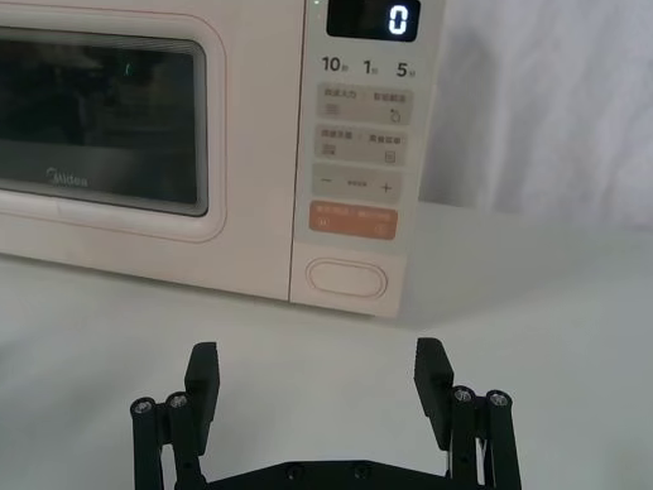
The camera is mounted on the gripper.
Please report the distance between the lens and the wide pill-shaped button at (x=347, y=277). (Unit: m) 0.354 m
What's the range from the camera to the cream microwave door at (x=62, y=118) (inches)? 14.1 in
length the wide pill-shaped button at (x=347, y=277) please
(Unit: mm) 58 mm
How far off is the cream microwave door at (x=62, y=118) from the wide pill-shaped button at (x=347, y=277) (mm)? 235 mm
